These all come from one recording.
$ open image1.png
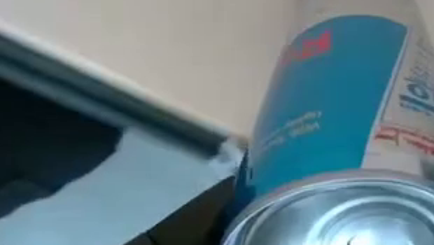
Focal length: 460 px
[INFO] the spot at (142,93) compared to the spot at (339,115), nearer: the spot at (339,115)
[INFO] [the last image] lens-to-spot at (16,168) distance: 10.4 inches
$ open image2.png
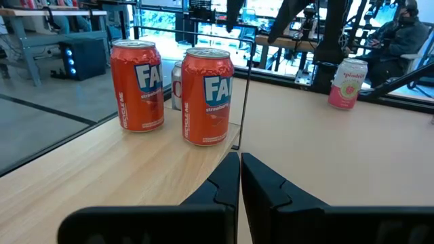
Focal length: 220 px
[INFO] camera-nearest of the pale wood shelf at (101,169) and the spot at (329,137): the pale wood shelf at (101,169)
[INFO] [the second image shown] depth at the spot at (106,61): 128.6 inches
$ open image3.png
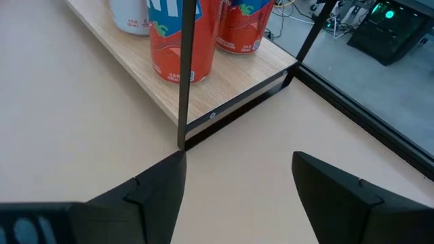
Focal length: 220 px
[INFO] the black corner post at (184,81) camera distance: 6.4 inches
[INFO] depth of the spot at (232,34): 10.5 inches
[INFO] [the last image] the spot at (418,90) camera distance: 76.4 inches
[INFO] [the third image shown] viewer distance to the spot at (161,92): 9.1 inches
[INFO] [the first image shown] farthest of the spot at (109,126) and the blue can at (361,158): the spot at (109,126)
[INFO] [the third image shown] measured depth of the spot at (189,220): 7.9 inches
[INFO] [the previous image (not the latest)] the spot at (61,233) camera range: 1.4 inches
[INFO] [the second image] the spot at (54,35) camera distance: 107.1 inches
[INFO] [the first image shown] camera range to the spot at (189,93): 8.4 inches
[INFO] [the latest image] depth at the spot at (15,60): 11.3 inches
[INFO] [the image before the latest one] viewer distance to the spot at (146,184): 9.1 inches
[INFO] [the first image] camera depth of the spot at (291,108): 3.3 inches
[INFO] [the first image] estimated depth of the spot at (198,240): 2.9 inches
